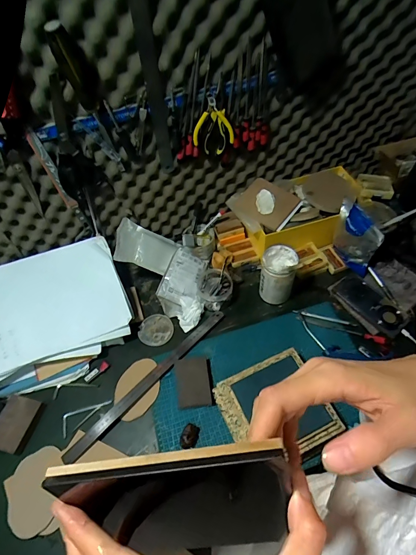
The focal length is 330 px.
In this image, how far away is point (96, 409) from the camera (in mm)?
675

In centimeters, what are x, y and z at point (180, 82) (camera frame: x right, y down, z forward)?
(-4.8, -34.0, 58.7)

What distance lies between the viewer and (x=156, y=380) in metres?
0.690

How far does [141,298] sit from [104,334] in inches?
5.53

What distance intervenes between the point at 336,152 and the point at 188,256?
1.516 feet

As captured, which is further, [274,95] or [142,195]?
[142,195]

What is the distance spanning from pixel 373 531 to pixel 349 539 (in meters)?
0.021

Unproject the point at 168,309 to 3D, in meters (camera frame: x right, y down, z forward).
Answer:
(-0.091, 0.077, 0.771)

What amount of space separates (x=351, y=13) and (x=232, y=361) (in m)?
0.714

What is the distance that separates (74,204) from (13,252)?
20.3 centimetres

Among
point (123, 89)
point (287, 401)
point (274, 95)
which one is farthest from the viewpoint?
point (274, 95)

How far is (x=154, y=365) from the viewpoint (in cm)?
70.8

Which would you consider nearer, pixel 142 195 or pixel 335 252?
pixel 142 195

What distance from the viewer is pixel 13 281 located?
73.8 cm

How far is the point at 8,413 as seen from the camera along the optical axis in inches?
25.94

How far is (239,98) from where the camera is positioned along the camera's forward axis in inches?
25.20

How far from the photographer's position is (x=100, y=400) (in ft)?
2.256

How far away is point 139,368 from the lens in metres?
0.708

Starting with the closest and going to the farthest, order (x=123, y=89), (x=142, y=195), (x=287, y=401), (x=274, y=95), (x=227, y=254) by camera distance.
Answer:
(x=287, y=401) → (x=123, y=89) → (x=274, y=95) → (x=142, y=195) → (x=227, y=254)

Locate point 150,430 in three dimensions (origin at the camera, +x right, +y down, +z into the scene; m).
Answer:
(-0.114, 0.305, 0.648)

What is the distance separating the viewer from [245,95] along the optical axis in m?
0.638

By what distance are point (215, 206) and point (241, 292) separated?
0.234 metres

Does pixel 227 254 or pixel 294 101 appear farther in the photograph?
pixel 227 254
